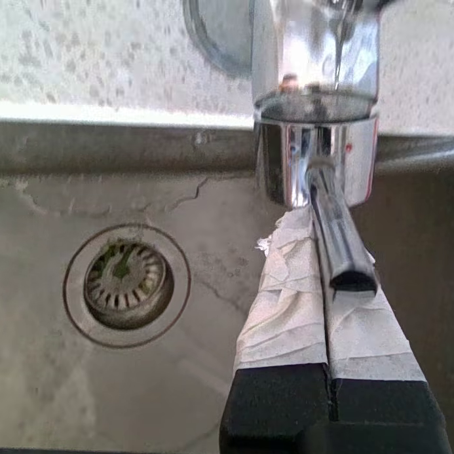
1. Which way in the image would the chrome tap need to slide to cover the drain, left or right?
Left.
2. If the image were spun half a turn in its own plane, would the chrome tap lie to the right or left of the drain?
Left.
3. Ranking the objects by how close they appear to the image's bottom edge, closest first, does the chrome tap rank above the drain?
No.
